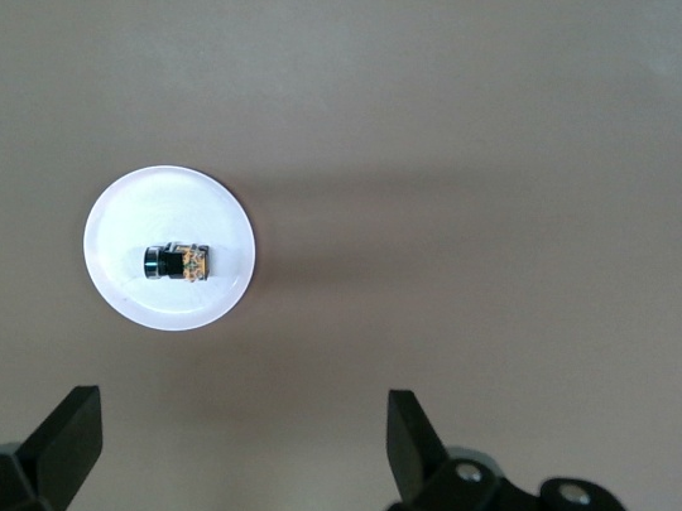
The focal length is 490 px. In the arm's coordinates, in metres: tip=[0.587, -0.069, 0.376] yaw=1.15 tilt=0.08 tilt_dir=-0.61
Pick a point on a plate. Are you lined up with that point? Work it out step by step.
Plate: pixel (164, 203)
Going straight down, the gripper lands at: (272, 210)
Error right in the picture ≈ -0.116 m
Error up in the picture ≈ 0.009 m
Picture right, in the arm's axes = (cos(yaw), sin(yaw)) = (cos(1.15), sin(1.15)) = (0.408, 0.913)
Picture up, in the arm's axes = (-sin(yaw), cos(yaw)) = (-0.913, 0.408)
Move = error right × picture right + error up × picture up = -0.116 × (0.408, 0.913) + 0.009 × (-0.913, 0.408) = (-0.056, -0.102) m
New position = tip + move = (0.587, -0.069) + (-0.056, -0.102) = (0.531, -0.171) m
Length of the move = √((-0.056)² + (-0.102)²) = 0.116 m
Lined up (within 0.02 m)? 0.116 ≥ 0.02, so no
